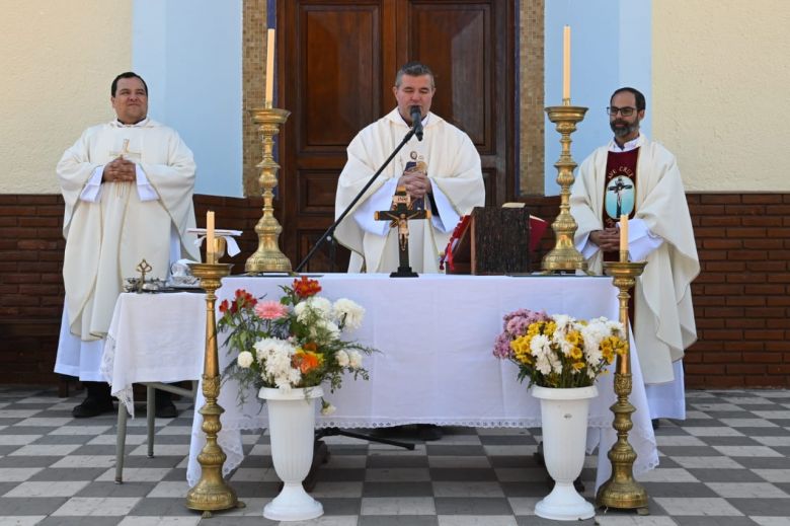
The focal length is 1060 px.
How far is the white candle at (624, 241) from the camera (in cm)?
466.0
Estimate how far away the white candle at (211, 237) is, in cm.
457.8
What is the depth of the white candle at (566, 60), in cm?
485.4
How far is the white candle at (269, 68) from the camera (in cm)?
473.4
